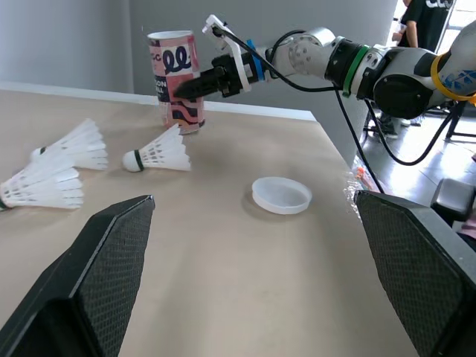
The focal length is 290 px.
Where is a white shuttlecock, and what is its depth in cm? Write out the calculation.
Position in the image: (164, 152)
Opposite edges: (124, 166), (184, 146)
Size in the image = sqrt((184 - 124)^2 + (166 - 146)^2) = 63 px
Physical size ≈ 7.3 cm
Depth = focal length * physical size / size in the image = 290 * 7.3 / 63 = 33.6 cm
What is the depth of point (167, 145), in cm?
35.0
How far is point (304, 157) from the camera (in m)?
0.442
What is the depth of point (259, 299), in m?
0.204
